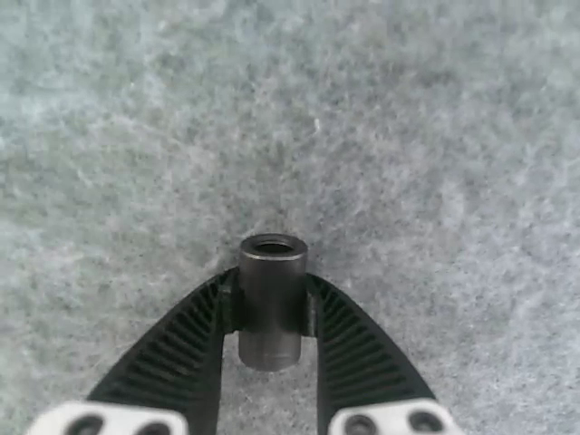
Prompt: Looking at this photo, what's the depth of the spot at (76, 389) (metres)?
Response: I'd estimate 0.132 metres.

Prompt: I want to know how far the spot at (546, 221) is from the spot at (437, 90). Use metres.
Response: Straight line: 0.055 metres.

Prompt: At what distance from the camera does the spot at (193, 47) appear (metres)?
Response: 0.110 metres, roughly.

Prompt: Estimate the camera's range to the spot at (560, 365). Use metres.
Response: 0.142 metres or so.

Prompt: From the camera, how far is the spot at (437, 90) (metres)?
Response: The camera is 0.116 metres from the spot at (437, 90).

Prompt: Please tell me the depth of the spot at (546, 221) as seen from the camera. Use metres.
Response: I'd estimate 0.128 metres.

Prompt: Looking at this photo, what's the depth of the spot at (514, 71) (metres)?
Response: Close to 0.115 metres.

